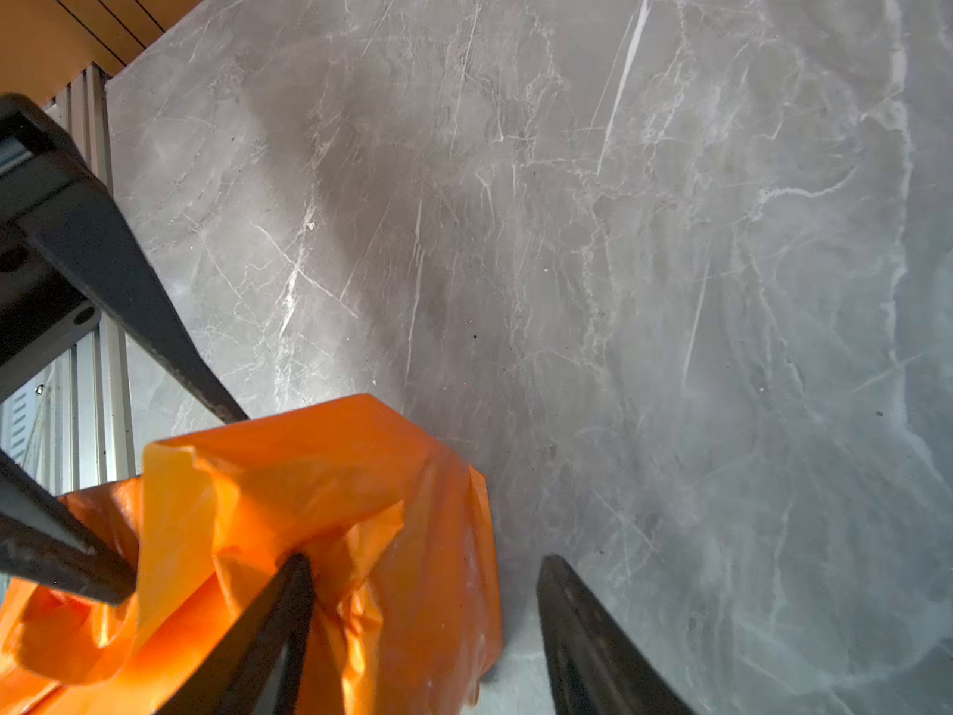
To point my fingers straight at the orange paper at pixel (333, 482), up or down in my image?
Up, toward the orange paper.
What lateral correction lines the TCP up with the orange paper? Round it.
Best guess: 1 inch left.
